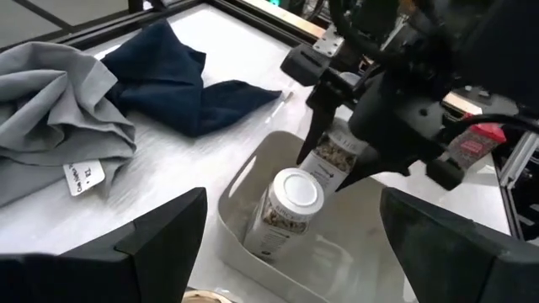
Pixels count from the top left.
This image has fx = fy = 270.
**Question:** Should a planner that only sees the left half of the picture be able to grasp the grey cloth located at (64, 126)?
**Answer:** yes

**Question:** Which half of the picture (right or left) would you mask so that the part of the grey cloth located at (64, 126) stays visible?
**Answer:** right

